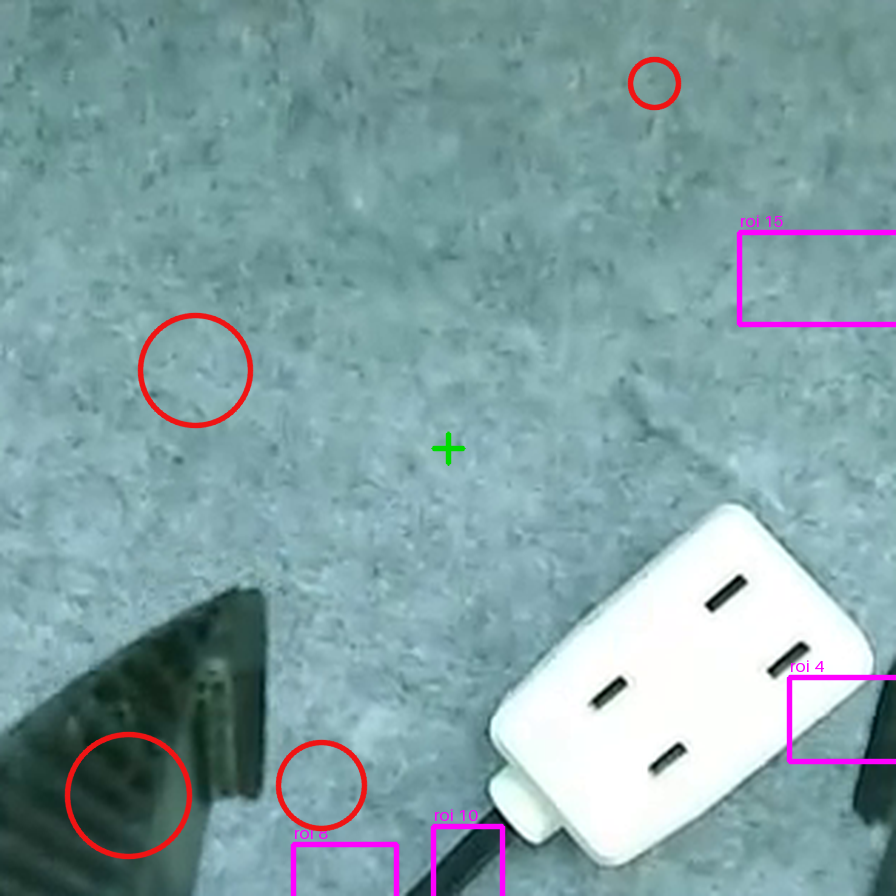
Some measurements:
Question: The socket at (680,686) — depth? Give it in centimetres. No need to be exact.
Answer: The socket at (680,686) sits about 18 centimetres away.

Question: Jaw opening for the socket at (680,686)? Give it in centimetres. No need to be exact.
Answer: About 3 centimetres.

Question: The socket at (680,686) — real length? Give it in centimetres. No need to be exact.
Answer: around 6 centimetres

